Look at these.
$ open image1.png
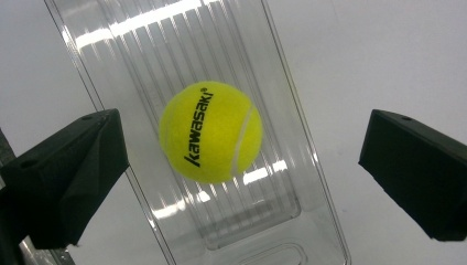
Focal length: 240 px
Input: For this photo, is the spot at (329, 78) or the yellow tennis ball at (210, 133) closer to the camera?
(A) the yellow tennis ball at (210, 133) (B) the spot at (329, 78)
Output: A
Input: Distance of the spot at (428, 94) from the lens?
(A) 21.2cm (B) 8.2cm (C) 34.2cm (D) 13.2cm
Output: A
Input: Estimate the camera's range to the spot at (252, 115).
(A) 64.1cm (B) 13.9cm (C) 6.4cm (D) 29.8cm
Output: B
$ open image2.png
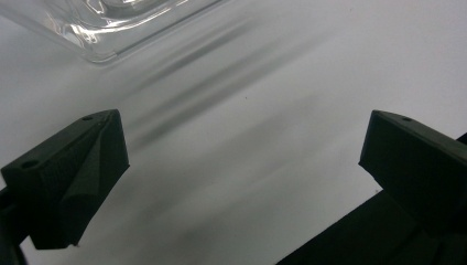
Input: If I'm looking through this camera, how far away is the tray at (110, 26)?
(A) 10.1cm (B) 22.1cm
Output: A
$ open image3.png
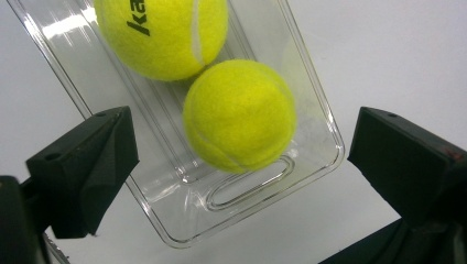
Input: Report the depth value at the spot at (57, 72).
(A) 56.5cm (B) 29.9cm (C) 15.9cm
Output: C
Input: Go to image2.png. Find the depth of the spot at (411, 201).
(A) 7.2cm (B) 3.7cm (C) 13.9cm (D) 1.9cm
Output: A
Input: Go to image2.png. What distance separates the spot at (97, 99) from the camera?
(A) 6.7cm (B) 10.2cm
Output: B
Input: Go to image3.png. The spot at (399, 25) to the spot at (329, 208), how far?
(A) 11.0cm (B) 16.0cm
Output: B
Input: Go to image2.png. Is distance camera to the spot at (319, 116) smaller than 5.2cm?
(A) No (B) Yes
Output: A
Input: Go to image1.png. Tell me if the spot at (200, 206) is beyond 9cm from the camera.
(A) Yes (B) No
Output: A
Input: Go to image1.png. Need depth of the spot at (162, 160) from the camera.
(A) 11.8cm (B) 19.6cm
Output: B
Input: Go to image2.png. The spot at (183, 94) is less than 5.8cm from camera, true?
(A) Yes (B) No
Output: B
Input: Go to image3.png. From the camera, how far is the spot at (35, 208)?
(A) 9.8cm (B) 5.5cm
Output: B
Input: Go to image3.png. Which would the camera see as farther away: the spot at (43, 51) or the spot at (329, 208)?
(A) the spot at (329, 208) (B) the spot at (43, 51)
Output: A
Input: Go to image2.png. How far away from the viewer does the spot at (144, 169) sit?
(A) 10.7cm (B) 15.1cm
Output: A
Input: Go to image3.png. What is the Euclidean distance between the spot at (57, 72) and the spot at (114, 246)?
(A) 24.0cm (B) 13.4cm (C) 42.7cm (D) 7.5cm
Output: B
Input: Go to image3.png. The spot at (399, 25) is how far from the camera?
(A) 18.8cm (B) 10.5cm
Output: A
